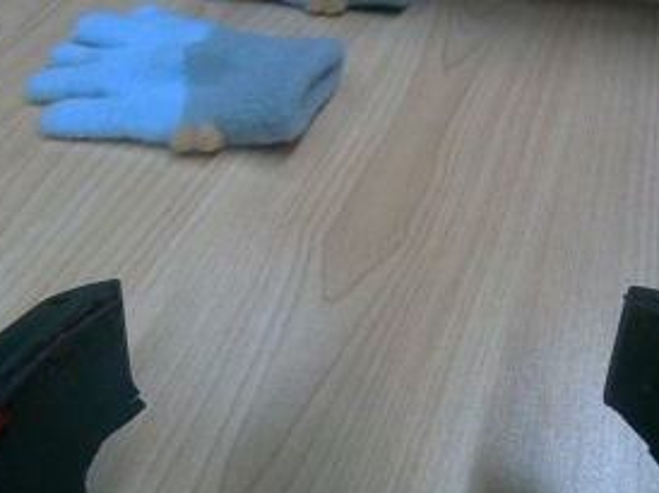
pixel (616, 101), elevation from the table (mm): 0
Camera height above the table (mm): 117
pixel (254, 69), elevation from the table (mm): 17
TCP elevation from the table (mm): 23
